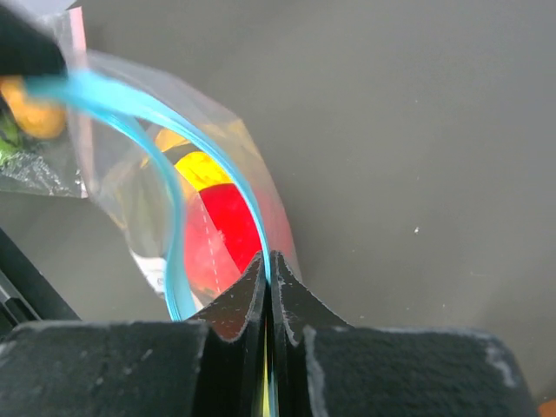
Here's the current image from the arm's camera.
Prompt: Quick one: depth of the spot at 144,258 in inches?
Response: 14.6 in

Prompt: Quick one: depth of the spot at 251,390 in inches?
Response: 2.4 in

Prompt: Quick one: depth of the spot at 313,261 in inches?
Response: 14.0 in

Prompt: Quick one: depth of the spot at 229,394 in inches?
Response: 1.8 in

